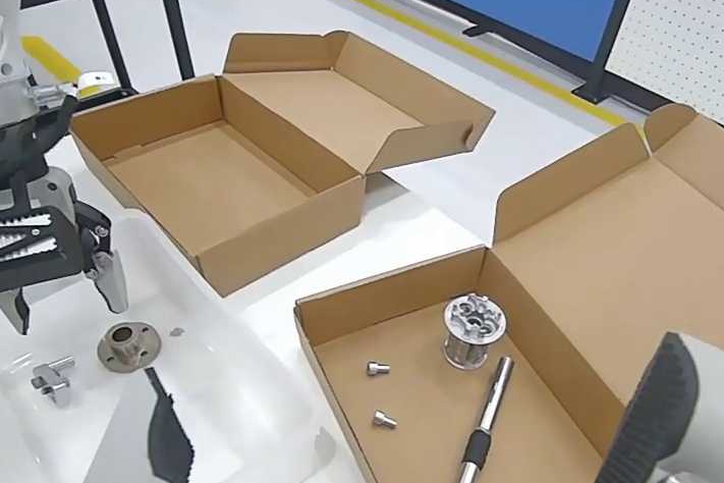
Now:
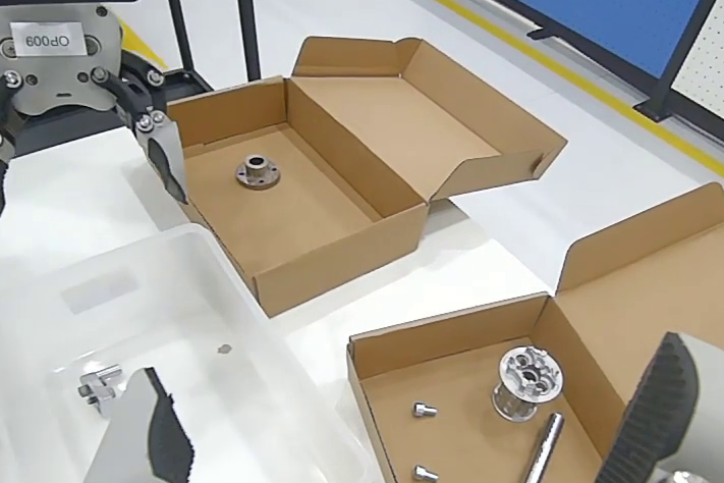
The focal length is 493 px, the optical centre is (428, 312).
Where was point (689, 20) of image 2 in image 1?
[615, 2]
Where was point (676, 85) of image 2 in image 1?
[609, 66]
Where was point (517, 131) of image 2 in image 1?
[446, 106]
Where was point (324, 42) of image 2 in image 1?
[252, 38]
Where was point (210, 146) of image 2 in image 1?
[149, 146]
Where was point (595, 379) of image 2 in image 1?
[536, 316]
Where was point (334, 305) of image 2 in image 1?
[283, 281]
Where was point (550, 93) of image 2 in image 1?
[491, 85]
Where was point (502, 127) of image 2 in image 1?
[431, 104]
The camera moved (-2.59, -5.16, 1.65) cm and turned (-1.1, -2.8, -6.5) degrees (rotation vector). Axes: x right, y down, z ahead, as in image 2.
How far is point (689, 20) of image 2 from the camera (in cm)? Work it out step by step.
In image 1: (615, 2)
Lens distortion: too large to triangulate
Depth by eye ≈ 171.7 cm
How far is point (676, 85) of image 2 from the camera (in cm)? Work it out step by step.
In image 1: (609, 66)
Lens distortion: too large to triangulate
Depth by eye ≈ 185.7 cm
